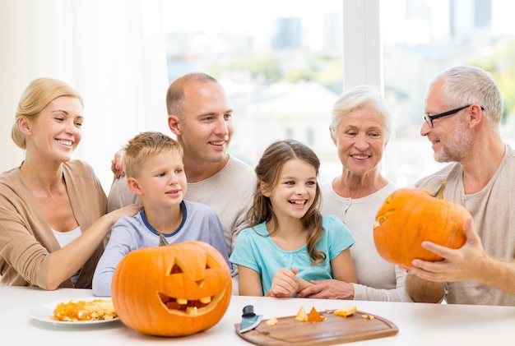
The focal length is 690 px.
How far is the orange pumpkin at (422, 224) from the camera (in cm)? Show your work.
Opposite edges: (375, 217), (470, 216)
Physical size across the view ≈ 24.0 cm
Size in the image = √((470 - 375)² + (217 - 216)²) = 95 px
Distance = focal length × physical size / size in the image = 690 × 24.0 / 95 = 174.3 cm
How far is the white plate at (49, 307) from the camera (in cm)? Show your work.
Opposite edges: (43, 322), (117, 317)
Physical size across the view ≈ 20.5 cm
Size in the image = √((117 - 43)² + (322 - 317)²) = 74 px
Distance = focal length × physical size / size in the image = 690 × 20.5 / 74 = 191.1 cm
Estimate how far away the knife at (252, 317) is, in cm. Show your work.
Opposite edges: (249, 304), (249, 331)
Physical size across the view ≈ 6.7 cm
Size in the image = 331 - 304 = 27 px
Distance = focal length × physical size / size in the image = 690 × 6.7 / 27 = 171.2 cm
